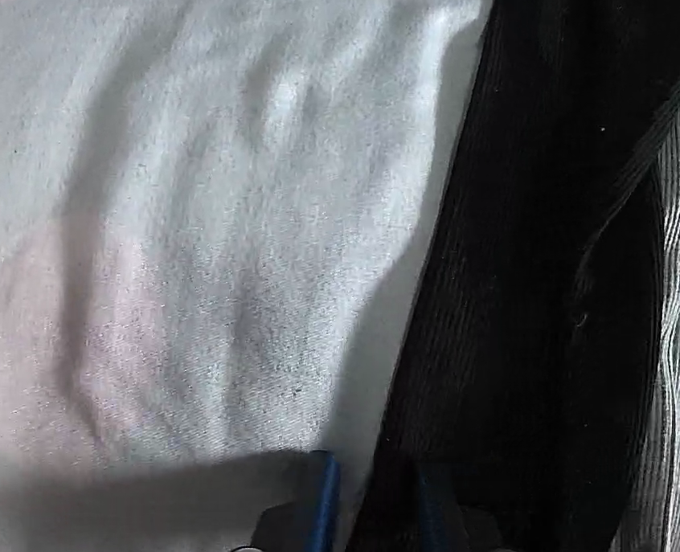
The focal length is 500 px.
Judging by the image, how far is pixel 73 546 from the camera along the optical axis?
10.5 centimetres

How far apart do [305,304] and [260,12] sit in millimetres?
98

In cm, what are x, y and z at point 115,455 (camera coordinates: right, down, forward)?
(-5.9, 4.4, 11.2)

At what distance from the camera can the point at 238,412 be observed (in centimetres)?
11.7

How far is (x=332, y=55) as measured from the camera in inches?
5.58

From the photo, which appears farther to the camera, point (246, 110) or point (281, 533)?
point (246, 110)

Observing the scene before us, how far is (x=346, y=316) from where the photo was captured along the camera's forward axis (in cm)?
12.4

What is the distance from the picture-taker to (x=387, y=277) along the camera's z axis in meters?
0.127

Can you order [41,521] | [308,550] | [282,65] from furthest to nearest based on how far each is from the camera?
1. [282,65]
2. [41,521]
3. [308,550]

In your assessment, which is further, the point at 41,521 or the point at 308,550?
the point at 41,521

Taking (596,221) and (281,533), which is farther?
(596,221)

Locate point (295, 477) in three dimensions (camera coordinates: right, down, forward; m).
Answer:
(-0.012, 0.049, 0.114)

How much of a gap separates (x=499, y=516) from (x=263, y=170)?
0.111m

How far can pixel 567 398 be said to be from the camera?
119 millimetres

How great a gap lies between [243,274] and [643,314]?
110 mm

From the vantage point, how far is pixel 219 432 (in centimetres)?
11.6

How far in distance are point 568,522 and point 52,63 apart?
21.3 cm

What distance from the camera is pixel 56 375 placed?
115 millimetres

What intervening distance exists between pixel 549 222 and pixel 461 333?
0.136 ft

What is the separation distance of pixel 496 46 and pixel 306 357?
0.383 ft

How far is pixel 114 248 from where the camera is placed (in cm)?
12.4

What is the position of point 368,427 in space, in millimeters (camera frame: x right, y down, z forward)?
(7, 38, 119)

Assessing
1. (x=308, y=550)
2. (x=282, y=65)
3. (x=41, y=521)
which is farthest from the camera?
(x=282, y=65)
